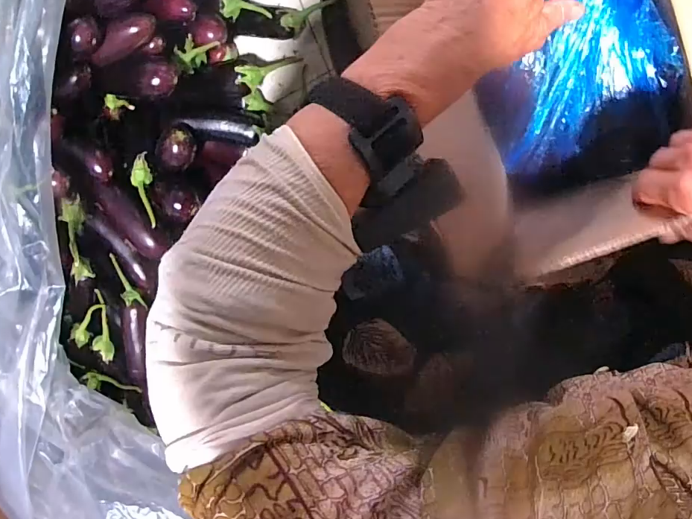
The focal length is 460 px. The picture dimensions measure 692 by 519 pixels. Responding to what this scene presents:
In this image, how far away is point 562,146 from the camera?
36.5 cm

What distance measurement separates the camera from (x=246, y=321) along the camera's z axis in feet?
0.69

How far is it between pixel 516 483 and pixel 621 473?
0.07m

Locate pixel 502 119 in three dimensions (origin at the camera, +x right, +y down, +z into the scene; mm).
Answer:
(131, -117, 356)

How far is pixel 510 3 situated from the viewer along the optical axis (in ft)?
0.71

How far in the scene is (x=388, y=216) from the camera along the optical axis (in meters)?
0.26

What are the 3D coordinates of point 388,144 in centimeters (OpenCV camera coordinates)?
(2.0, -5.7, 22.1)

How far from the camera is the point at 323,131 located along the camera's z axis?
0.22 m

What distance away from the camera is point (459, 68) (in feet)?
0.72

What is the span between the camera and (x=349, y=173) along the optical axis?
0.22 metres

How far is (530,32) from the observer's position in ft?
0.77

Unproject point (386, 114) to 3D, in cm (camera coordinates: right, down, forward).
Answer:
(1.8, -6.9, 21.2)

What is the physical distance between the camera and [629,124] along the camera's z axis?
335 millimetres
